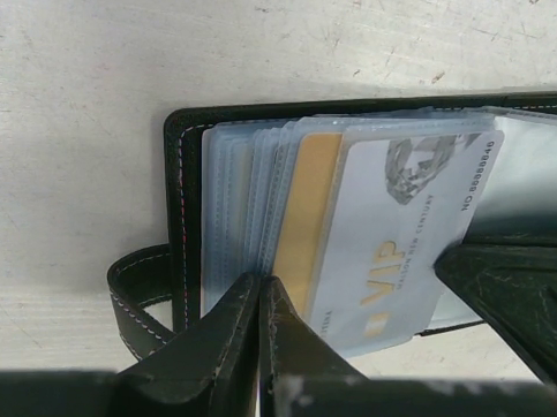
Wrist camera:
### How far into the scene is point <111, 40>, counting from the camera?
4.3 in.

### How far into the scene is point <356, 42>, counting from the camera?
5.1 in.

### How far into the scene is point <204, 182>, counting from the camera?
5.2 in.

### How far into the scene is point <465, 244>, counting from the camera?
6.6 in.

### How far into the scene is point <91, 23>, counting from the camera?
4.2 in.

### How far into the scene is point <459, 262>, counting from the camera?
6.5 in.

